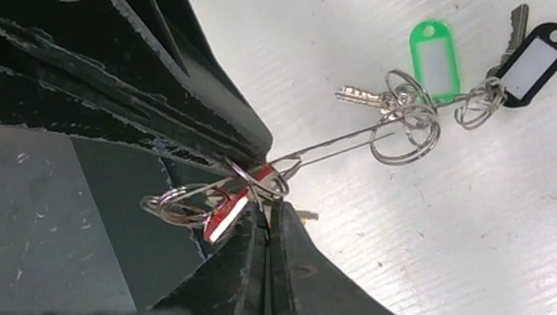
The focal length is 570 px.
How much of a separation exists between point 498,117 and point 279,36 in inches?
5.35

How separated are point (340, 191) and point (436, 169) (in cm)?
5.6

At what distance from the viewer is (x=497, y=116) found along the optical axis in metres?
0.296

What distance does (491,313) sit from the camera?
297 mm

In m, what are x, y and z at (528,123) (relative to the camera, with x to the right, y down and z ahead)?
(0.128, -0.018, 0.290)

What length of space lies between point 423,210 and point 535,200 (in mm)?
57

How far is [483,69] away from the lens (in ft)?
0.978

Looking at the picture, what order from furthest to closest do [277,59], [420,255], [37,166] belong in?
[37,166], [277,59], [420,255]

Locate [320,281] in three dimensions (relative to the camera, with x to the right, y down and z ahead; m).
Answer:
(0.007, 0.020, 0.091)

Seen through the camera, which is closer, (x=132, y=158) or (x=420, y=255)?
(x=420, y=255)

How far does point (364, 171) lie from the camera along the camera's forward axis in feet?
1.068

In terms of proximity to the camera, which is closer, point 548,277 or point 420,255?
point 548,277

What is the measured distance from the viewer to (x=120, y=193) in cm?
39.7

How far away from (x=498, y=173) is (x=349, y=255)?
9.4 centimetres

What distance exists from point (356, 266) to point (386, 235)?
0.085ft

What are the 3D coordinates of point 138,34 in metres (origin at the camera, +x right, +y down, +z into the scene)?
(-0.028, -0.024, 0.113)

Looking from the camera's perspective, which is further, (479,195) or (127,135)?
(479,195)

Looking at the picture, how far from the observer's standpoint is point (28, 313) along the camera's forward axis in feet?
1.426

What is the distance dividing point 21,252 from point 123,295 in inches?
3.99

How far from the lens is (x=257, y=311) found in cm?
7.8

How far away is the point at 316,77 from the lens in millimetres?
337

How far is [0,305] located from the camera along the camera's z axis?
44.7 cm

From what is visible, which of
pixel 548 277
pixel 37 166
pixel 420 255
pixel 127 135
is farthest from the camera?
pixel 37 166
